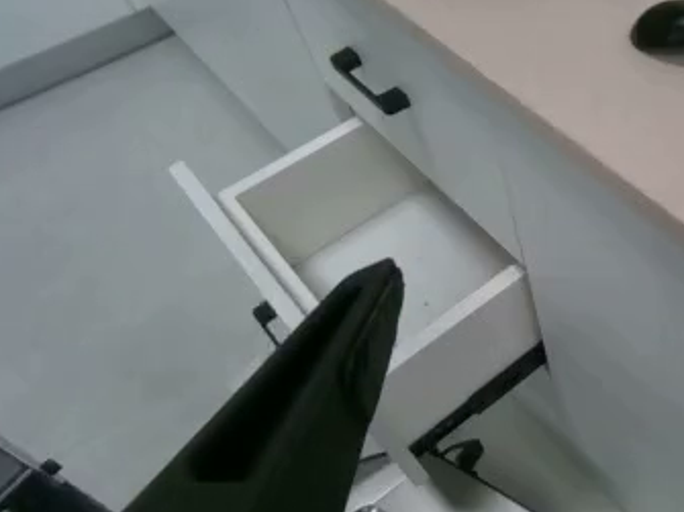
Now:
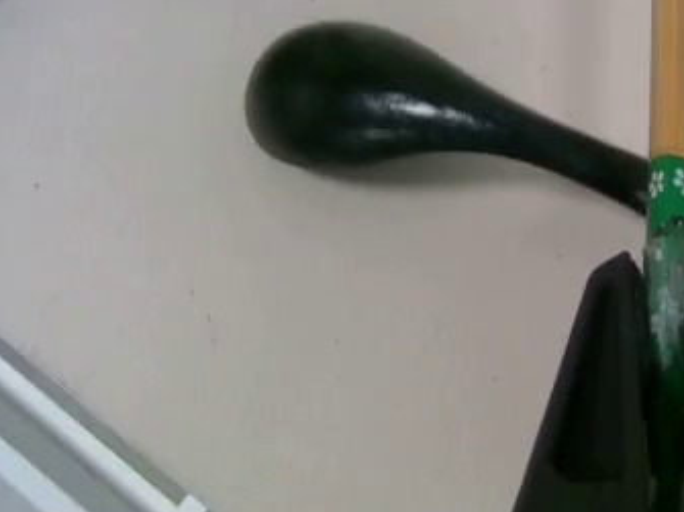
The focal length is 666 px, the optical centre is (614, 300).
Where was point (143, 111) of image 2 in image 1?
[578, 27]
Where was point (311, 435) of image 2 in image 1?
[638, 137]
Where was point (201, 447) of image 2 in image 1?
[588, 135]
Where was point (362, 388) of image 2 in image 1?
[663, 126]
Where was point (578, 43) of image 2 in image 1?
out of view
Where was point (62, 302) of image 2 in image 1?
[532, 82]
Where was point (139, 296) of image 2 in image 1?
[567, 85]
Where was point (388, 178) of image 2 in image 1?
out of view
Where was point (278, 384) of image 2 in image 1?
[626, 120]
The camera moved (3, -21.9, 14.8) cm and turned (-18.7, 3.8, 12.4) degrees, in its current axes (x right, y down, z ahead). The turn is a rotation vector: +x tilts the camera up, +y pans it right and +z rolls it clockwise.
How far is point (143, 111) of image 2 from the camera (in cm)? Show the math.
Same point in image 1: (578, 27)
Lens distortion: small
Corrected for the turn = (578, 27) rotated by (18.7, -3.8, -12.4) degrees = (422, -257)
Parallax in y = -257 - 111 = -368 px
Pixels from centre = -257 - 300 = -557 px
Depth = (focal length × move down - pixels from centre × move ahead) / parallax = (666 × (-21.9) - (-557) × 14.8) / (-368) = (-14585.4 - (-8243.6)) / (-368) = -6341.8 / (-368) = 17.2 cm
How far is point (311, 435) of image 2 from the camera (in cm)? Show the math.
Same point in image 1: (638, 137)
Lens distortion: small
Corrected for the turn = (638, 137) rotated by (18.7, -3.8, -12.4) degrees = (527, -119)
Parallax in y = -119 - 435 = -554 px
Pixels from centre = -119 - 300 = -419 px
Depth = (focal length × move down - pixels from centre × move ahead) / parallax = (666 × (-21.9) - (-419) × 14.8) / (-554) = (-14585.4 - (-6201.2)) / (-554) = -8384.2 / (-554) = 15.1 cm
